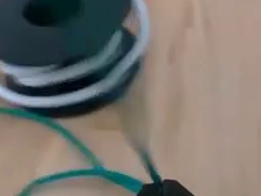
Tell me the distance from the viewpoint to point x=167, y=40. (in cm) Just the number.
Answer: 19.2
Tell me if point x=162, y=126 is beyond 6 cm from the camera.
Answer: Yep
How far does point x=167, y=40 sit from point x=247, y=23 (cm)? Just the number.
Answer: 4.1
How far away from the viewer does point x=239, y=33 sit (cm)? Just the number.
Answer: 18.9
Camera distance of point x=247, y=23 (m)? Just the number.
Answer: 0.193
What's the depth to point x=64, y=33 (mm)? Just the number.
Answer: 153
